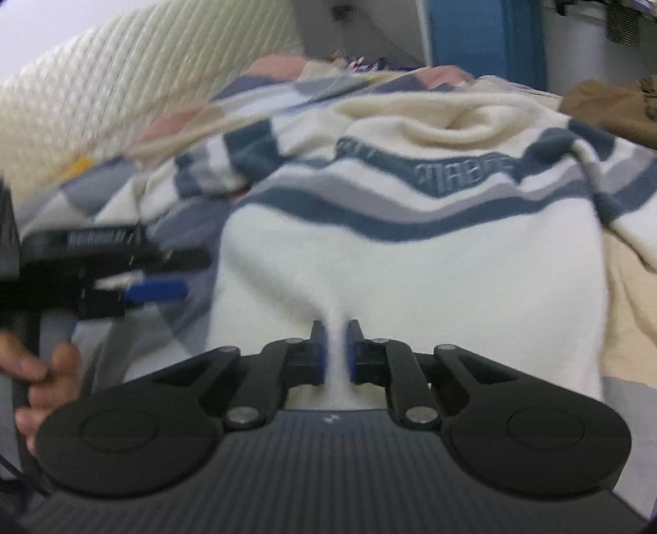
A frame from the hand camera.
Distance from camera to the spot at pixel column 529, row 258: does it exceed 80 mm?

yes

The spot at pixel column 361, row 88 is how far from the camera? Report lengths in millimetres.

712 mm

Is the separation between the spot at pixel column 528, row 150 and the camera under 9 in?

no

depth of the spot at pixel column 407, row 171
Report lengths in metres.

0.325 m

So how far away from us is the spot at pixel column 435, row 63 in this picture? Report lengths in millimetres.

1223 mm

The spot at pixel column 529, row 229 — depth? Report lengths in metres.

0.206 m

